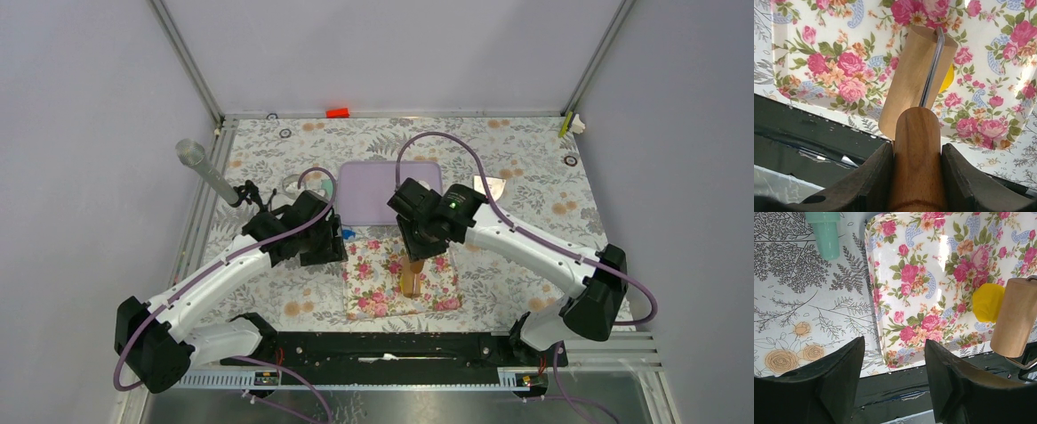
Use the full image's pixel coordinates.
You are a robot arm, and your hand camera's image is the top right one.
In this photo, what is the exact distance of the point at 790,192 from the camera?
432mm

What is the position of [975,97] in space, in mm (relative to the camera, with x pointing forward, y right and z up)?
(306, 93, 9)

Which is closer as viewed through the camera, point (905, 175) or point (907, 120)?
point (905, 175)

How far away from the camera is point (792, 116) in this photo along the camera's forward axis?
1.211 feet

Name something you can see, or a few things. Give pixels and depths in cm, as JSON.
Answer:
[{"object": "drum", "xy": [913, 81], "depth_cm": 20.6}]

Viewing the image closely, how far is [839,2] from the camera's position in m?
0.29

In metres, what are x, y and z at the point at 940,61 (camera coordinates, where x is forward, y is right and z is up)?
(0.200, 0.034, 0.033)

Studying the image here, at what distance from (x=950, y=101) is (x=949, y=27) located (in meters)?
0.09

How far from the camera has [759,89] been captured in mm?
359

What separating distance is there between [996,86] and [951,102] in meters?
0.05

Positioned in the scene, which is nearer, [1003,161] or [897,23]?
[897,23]

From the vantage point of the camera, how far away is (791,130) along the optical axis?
0.38 metres

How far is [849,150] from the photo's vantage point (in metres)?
0.38

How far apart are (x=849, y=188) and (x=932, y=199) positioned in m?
0.03

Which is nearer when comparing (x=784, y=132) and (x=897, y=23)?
(x=897, y=23)

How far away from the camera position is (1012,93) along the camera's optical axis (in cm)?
29.5

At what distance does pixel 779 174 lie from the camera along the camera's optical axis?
0.42 meters

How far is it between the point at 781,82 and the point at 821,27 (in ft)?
0.29
